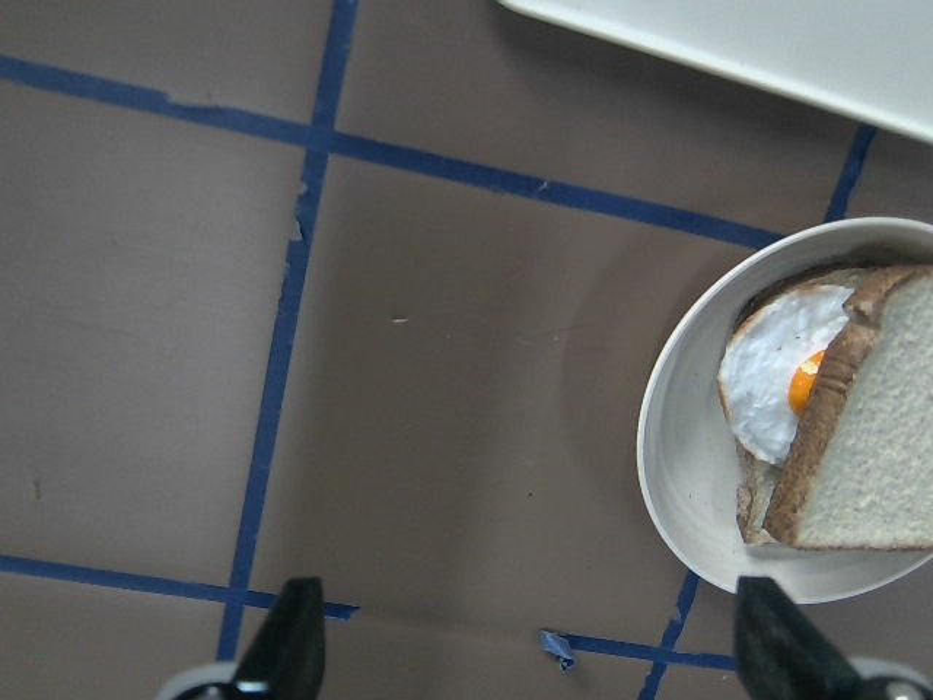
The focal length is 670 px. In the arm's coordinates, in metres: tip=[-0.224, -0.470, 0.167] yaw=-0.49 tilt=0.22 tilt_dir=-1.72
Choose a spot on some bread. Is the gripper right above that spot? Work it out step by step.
Bread: pixel (853, 489)
Where the gripper would land: (469, 362)
Offset right in the image ≈ 0.174 m
Offset up in the image ≈ -0.054 m
Image right, in the arm's axes = (cos(yaw), sin(yaw)) = (cos(-0.49), sin(-0.49)) = (0.882, -0.471)
Image up, in the arm's axes = (-sin(yaw), cos(yaw)) = (0.471, 0.882)
Move = offset right × image right + offset up × image up = 0.174 × (0.882, -0.471) + (-0.054) × (0.471, 0.882) = (0.128, -0.130) m
New position = tip + move = (-0.224, -0.470) + (0.128, -0.130) = (-0.096, -0.600) m
Distance to move = √(0.128² + (-0.130)²) = 0.182 m
Lined up (within 0.02 m)? 0.182 ≥ 0.02, so no
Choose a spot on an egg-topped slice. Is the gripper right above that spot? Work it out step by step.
Egg-topped slice: pixel (773, 356)
Where the gripper would land: (469, 362)
Offset right in the image ≈ 0.138 m
Offset up in the image ≈ 0.005 m
Image right, in the arm's axes = (cos(yaw), sin(yaw)) = (cos(-0.49), sin(-0.49)) = (0.882, -0.471)
Image up, in the arm's axes = (-sin(yaw), cos(yaw)) = (0.471, 0.882)
Move = offset right × image right + offset up × image up = 0.138 × (0.882, -0.471) + 0.005 × (0.471, 0.882) = (0.124, -0.061) m
New position = tip + move = (-0.224, -0.470) + (0.124, -0.061) = (-0.100, -0.531) m
Distance to move = √(0.124² + (-0.061)²) = 0.138 m
Lined up (within 0.02 m)? 0.138 ≥ 0.02, so no
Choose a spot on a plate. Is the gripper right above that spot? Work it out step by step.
Plate: pixel (688, 460)
Where the gripper would land: (469, 362)
Offset right in the image ≈ 0.111 m
Offset up in the image ≈ -0.055 m
Image right, in the arm's axes = (cos(yaw), sin(yaw)) = (cos(-0.49), sin(-0.49)) = (0.882, -0.471)
Image up, in the arm's axes = (-sin(yaw), cos(yaw)) = (0.471, 0.882)
Move = offset right × image right + offset up × image up = 0.111 × (0.882, -0.471) + (-0.055) × (0.471, 0.882) = (0.072, -0.101) m
New position = tip + move = (-0.224, -0.470) + (0.072, -0.101) = (-0.152, -0.571) m
Distance to move = √(0.072² + (-0.101)²) = 0.124 m
Lined up (within 0.02 m)? 0.124 ≥ 0.02, so no
